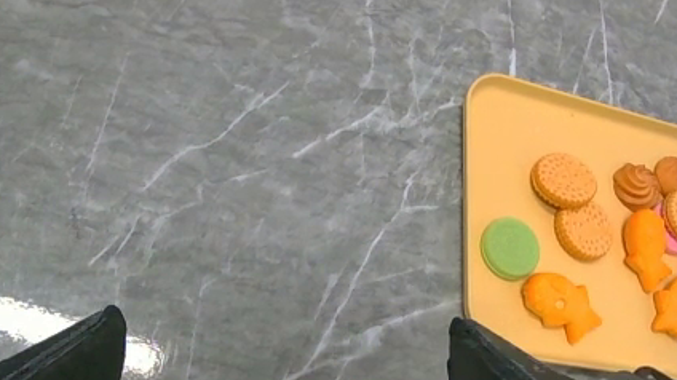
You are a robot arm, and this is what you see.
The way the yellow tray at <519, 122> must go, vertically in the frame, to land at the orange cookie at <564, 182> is down.
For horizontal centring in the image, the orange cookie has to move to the left.
